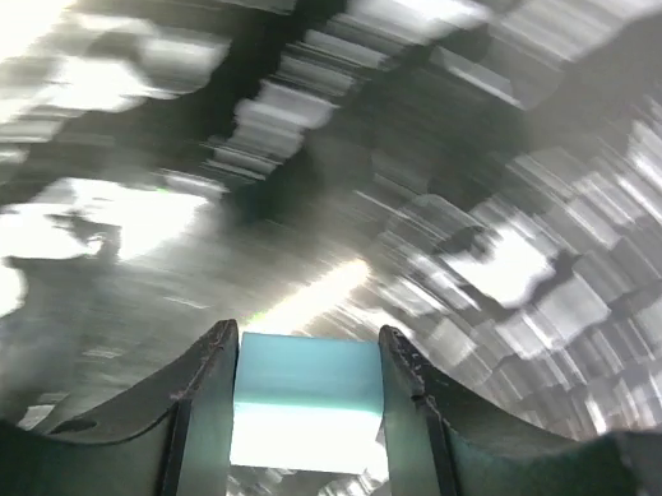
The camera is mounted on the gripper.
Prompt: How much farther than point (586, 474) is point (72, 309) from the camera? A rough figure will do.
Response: Estimated 16 centimeters.

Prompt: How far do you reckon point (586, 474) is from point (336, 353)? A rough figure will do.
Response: Straight line: 10 centimeters.

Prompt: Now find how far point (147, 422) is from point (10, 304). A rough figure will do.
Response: Estimated: 16 centimeters.

